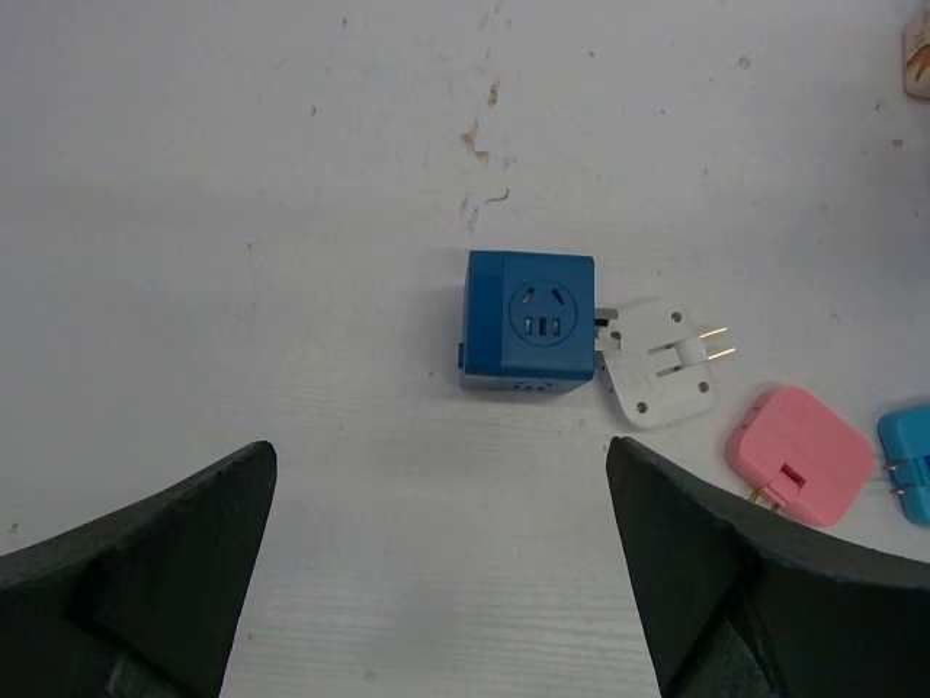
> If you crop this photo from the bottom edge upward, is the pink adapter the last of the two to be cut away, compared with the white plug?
no
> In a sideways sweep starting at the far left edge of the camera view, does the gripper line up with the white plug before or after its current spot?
after
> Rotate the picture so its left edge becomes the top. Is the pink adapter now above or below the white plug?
below
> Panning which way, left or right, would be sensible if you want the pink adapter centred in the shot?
right
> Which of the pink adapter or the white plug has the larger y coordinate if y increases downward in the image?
the pink adapter
